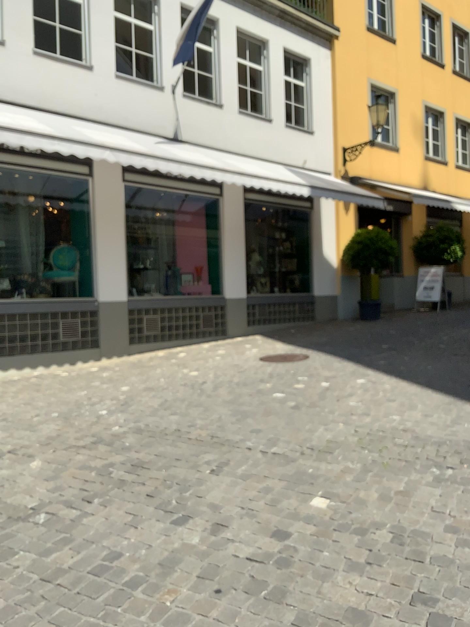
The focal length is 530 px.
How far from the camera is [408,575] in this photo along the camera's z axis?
7.46ft

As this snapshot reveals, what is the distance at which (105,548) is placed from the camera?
99.8 inches

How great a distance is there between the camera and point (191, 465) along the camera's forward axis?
11.7 feet

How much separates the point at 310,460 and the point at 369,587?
143 cm

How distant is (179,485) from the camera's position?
10.7ft

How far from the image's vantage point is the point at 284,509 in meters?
2.90

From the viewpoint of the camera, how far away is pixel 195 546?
2539 mm

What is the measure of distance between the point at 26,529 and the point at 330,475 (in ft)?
5.93

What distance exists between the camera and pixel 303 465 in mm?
3533

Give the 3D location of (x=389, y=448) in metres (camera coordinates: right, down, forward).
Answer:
(1.12, 1.00, 3.84)

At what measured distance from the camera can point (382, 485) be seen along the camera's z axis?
3.19m

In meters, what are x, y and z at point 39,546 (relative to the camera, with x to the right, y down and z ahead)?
(-0.96, 1.15, 2.57)

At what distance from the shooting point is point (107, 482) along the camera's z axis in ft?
10.9

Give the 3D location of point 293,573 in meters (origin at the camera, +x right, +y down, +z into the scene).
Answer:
(0.25, 1.15, 2.31)
